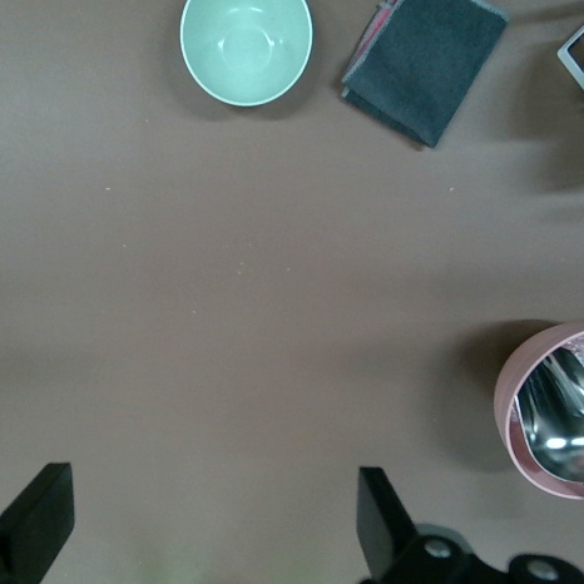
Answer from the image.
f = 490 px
sensor-to-green bowl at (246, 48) distance: 0.467 metres
sideways and up-down end effector shift to the green bowl: right by 0.009 metres, then up by 0.268 metres
